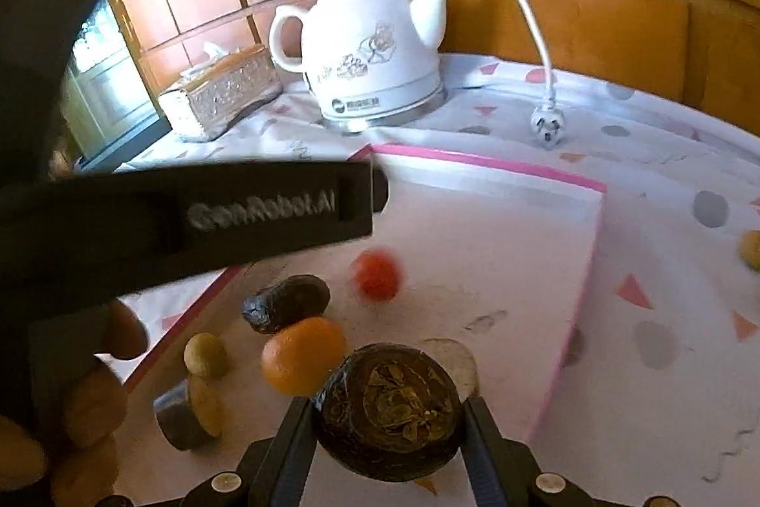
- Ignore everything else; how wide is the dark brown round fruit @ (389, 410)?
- 4.2 centimeters.
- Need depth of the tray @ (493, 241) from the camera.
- 23.9 centimeters.
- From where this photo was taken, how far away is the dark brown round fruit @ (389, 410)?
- 10.7 centimeters.
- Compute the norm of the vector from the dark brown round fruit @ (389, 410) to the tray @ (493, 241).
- 16.2 centimeters.
